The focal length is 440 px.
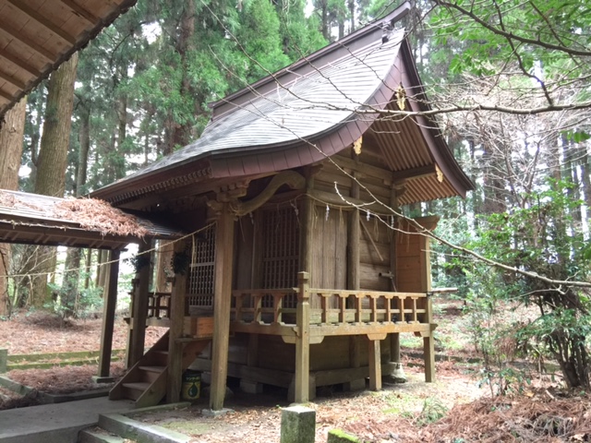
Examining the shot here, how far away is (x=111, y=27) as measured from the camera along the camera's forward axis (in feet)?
55.3

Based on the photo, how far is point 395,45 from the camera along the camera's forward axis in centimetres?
830

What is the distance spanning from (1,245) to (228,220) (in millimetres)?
9440

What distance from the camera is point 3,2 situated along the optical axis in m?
2.26

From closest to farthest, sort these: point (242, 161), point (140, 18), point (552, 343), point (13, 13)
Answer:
point (13, 13) < point (552, 343) < point (242, 161) < point (140, 18)

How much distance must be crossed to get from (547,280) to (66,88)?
1569 centimetres

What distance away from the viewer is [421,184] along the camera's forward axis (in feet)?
34.6

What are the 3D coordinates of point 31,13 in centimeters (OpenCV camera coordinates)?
(-139, -110, 232)

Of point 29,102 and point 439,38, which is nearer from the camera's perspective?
point 439,38

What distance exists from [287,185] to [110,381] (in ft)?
17.9

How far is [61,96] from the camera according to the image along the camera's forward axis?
14.4 metres

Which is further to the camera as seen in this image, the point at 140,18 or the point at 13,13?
the point at 140,18

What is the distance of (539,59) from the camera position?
4.99 meters

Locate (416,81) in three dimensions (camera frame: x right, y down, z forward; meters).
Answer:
(2.40, -2.78, 8.77)

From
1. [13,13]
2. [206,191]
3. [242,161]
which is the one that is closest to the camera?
[13,13]

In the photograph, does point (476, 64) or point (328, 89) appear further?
point (328, 89)

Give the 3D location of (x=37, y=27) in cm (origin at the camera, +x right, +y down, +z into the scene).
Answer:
(-137, -104, 235)

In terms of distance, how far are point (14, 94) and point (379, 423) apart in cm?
479

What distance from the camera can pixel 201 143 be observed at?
8.98m

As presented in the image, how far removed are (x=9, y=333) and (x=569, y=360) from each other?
530 inches

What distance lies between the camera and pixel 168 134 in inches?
674

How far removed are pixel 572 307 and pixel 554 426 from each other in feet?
5.75

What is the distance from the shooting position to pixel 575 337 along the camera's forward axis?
5.14 m
